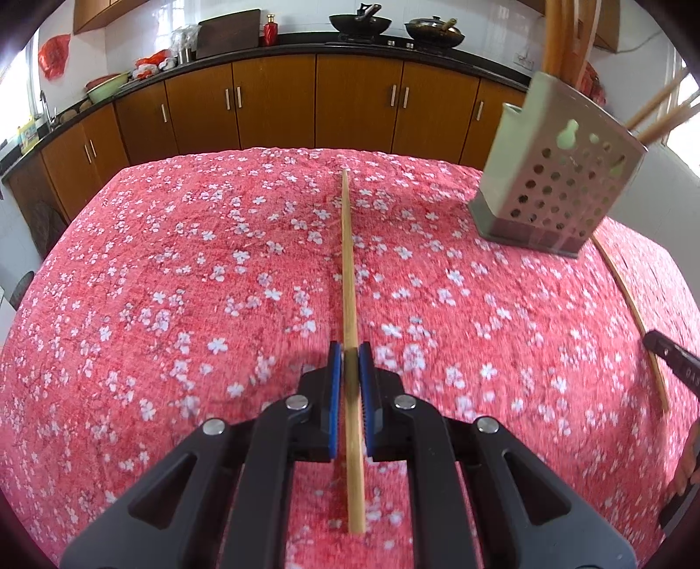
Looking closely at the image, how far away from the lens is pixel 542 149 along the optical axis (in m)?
0.129

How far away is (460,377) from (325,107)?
4.155ft

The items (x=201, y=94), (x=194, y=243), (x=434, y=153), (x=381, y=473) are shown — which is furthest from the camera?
(x=434, y=153)

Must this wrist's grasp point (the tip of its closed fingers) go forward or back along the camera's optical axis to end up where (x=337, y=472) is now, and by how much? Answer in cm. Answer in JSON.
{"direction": "back", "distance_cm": 3.5}

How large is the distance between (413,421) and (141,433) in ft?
0.430

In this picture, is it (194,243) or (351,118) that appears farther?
(351,118)

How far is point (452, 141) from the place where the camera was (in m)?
1.165

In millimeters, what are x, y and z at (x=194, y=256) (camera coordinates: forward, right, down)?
(167, -109, -21)

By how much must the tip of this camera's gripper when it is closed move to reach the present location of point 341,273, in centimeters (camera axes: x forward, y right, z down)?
(3.6, -0.4, -4.2)

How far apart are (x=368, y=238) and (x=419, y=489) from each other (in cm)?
16.4

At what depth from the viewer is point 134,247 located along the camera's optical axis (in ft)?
0.555

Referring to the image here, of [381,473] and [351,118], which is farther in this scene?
[351,118]

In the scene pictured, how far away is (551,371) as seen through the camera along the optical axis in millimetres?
127

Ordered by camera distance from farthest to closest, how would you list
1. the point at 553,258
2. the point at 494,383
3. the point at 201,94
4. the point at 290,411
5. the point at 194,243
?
the point at 201,94 > the point at 553,258 > the point at 194,243 > the point at 494,383 > the point at 290,411

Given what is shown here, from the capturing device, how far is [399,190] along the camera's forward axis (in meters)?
0.233

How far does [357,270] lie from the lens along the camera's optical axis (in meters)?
0.168

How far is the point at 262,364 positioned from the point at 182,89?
143.6 cm

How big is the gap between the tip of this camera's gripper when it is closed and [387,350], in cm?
2.1

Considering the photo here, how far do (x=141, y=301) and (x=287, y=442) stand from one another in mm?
148

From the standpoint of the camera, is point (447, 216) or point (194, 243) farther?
point (447, 216)

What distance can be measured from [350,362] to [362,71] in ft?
4.077

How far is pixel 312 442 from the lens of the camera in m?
0.064

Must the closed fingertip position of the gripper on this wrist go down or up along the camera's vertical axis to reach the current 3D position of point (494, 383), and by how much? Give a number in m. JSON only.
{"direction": "down", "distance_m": 0.018}

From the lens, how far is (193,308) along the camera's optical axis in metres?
0.141

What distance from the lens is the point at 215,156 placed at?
0.267 m

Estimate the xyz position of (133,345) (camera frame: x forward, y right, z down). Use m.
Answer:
(0.120, -0.129, 0.036)

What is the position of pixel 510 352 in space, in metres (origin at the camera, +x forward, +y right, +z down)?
(0.137, 0.097, 0.040)
